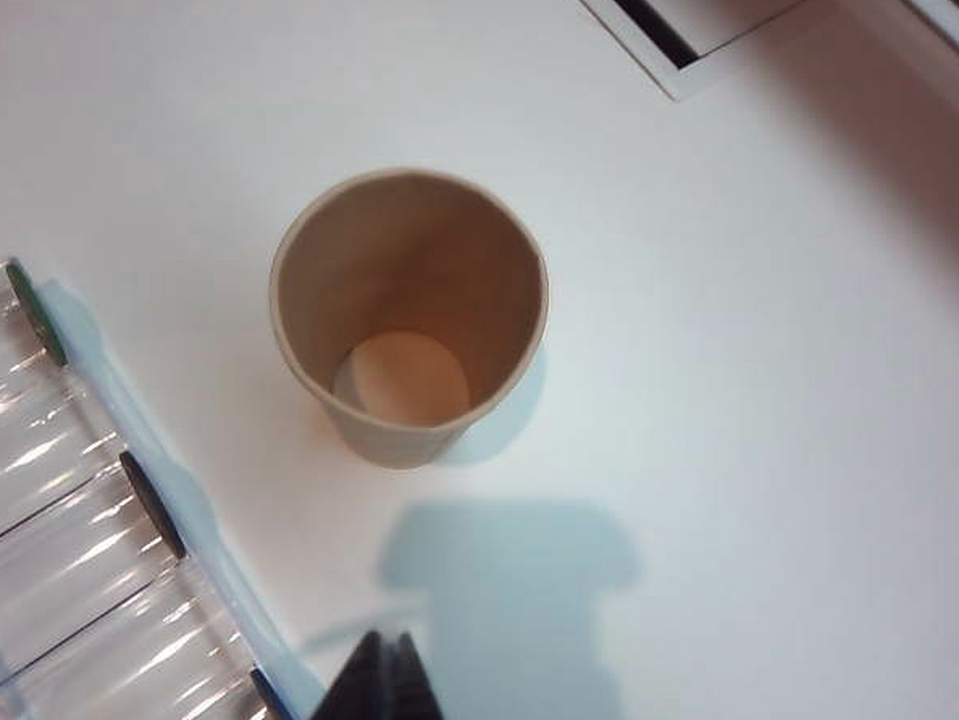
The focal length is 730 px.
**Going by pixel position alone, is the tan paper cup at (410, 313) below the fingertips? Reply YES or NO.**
NO

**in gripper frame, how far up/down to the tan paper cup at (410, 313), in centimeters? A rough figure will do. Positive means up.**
-5

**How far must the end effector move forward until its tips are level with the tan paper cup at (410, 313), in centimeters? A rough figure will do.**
18

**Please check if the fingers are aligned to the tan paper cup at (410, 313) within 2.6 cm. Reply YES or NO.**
NO

